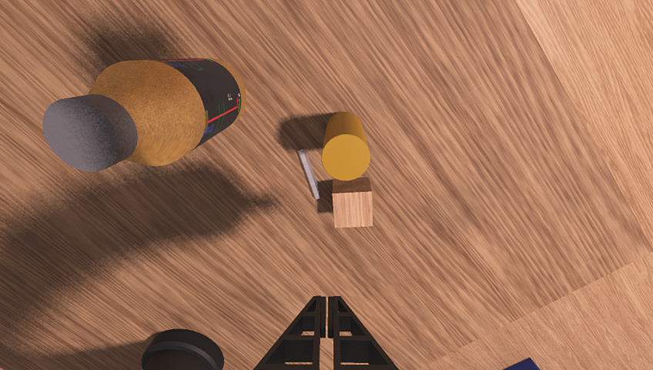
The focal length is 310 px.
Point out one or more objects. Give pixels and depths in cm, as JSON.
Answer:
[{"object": "block", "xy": [353, 203], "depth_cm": 25.3}, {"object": "bottle", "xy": [145, 112], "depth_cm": 14.2}, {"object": "cylinder", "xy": [345, 147], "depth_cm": 18.8}]

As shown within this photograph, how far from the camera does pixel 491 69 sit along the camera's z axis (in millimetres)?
240

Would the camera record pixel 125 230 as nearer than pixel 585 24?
Yes

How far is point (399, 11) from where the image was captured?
0.747 feet

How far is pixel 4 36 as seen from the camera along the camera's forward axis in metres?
0.245

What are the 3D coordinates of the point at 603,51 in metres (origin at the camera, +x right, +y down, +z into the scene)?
(0.702, -0.339, 0.796)

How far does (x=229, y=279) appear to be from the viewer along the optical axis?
0.329 meters

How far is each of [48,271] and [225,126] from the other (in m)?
0.284

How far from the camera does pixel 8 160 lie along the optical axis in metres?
0.286

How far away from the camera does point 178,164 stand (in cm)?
28.1

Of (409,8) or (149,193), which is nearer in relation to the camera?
(409,8)

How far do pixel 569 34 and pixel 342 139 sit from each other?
916mm

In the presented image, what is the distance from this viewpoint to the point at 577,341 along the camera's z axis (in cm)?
117.3

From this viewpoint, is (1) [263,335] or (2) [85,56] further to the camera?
(1) [263,335]

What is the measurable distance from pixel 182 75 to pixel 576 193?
323mm

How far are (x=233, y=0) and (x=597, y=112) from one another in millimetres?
1020

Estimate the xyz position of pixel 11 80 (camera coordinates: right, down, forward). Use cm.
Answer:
(-26.0, -8.6, 25.8)

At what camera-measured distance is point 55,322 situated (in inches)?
14.31
